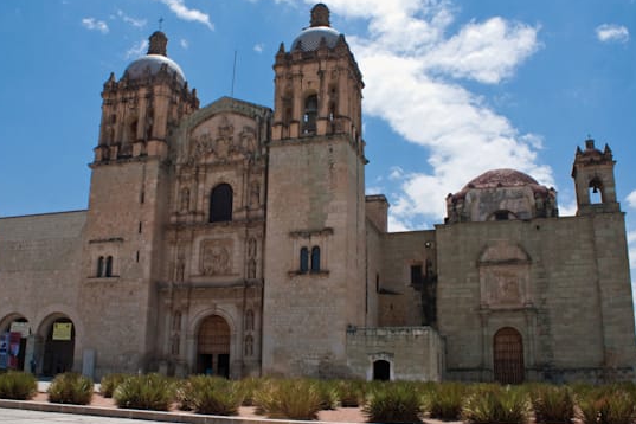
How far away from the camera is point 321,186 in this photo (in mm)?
27900

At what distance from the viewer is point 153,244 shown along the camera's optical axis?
30.0m

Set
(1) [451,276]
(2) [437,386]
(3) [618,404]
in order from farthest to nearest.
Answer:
1. (1) [451,276]
2. (2) [437,386]
3. (3) [618,404]

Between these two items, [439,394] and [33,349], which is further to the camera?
[33,349]

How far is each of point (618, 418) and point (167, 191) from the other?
24.0 m

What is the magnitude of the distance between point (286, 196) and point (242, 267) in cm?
382

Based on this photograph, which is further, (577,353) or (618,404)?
(577,353)

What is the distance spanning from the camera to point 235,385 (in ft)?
49.6

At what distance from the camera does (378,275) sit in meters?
32.6

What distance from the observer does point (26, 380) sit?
48.2ft

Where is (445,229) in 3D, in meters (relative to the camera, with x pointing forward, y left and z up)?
(30.52, -5.85, -0.79)

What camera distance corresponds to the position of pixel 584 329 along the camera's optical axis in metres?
27.5

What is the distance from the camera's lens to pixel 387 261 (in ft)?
109

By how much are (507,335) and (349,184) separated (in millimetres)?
9408

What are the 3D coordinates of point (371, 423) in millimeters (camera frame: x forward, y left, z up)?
(12336, -987, -3919)

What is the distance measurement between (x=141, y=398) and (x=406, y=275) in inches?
822

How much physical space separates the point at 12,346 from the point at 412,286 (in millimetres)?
19842

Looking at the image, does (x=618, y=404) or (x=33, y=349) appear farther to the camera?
(x=33, y=349)

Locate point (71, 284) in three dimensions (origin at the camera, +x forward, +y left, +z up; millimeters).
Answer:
(31406, 11735, -3469)

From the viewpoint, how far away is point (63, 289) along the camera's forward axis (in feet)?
103

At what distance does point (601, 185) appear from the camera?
97.8 feet

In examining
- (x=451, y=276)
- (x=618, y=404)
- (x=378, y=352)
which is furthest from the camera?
(x=451, y=276)

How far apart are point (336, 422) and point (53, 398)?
639 cm
